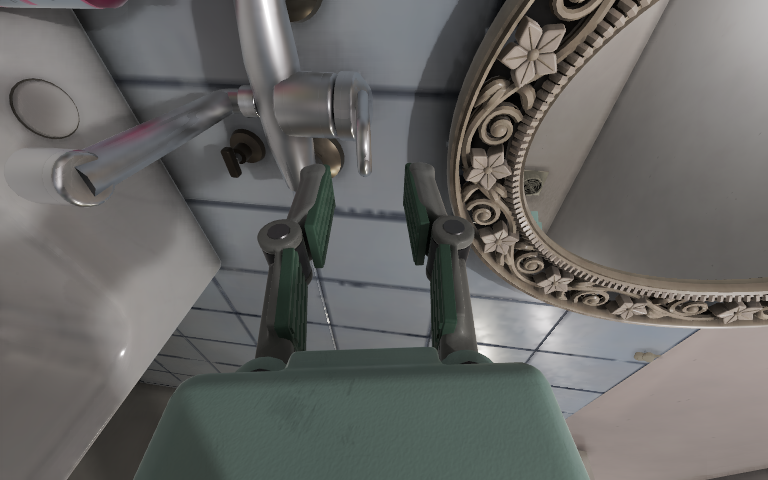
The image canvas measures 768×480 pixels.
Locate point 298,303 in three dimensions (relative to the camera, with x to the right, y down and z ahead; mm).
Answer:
(-27, 20, 91)

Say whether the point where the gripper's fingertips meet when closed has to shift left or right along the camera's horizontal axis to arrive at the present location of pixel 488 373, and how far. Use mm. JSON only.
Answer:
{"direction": "right", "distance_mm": 27}

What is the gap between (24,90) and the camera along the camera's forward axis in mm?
226

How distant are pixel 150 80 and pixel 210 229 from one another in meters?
0.206

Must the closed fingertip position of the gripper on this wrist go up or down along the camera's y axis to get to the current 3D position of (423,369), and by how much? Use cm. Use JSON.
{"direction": "down", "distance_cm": 4.2}

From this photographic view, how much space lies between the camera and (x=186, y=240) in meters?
0.405

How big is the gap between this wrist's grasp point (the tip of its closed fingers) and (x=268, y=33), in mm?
147

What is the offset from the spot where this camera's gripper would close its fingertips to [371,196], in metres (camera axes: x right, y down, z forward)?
(-0.008, -0.036, 0.222)

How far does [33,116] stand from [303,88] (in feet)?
0.736

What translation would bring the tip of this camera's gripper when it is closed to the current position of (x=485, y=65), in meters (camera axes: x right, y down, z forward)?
(0.081, -0.110, 0.077)

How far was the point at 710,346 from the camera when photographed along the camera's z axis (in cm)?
48.7

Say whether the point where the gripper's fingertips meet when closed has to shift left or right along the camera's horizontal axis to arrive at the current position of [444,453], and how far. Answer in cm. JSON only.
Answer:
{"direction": "right", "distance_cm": 1.7}

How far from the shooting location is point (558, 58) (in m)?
0.206

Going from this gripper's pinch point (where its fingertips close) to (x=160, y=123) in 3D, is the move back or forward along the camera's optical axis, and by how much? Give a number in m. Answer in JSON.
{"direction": "forward", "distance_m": 0.031}

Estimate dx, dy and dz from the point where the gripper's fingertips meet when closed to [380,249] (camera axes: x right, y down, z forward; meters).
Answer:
(0.002, 0.031, 0.285)

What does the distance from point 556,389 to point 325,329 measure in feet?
1.762

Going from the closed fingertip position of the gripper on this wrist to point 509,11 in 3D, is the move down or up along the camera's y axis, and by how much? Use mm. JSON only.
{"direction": "up", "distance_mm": 132}

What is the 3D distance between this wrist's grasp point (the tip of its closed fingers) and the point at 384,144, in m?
0.192

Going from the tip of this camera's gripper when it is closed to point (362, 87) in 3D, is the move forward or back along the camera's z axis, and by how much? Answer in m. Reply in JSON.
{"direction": "forward", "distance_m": 0.074}

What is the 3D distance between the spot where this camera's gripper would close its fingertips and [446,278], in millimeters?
61
